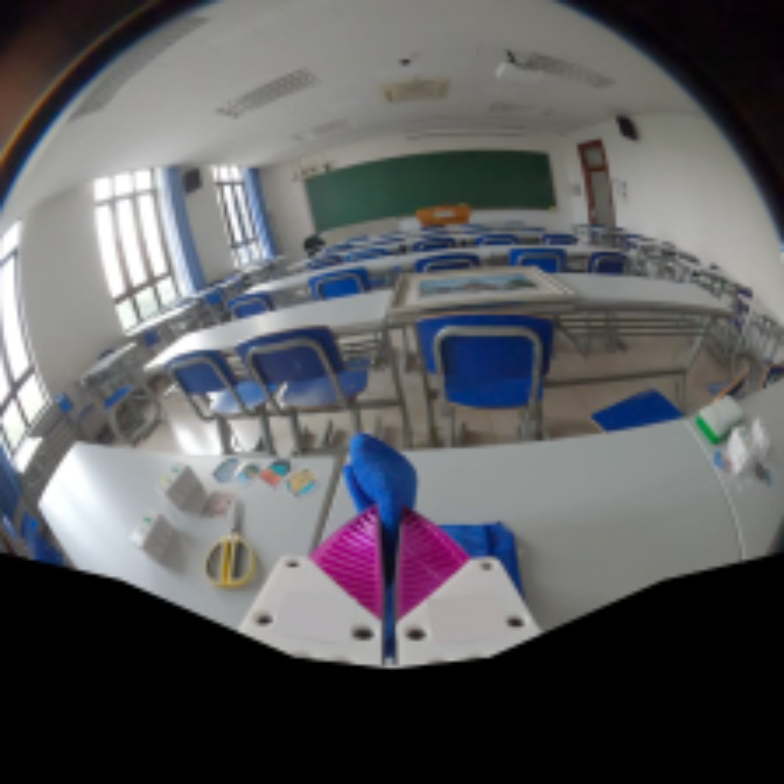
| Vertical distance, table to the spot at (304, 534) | 0.0 centimetres |
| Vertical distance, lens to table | 32.0 centimetres |
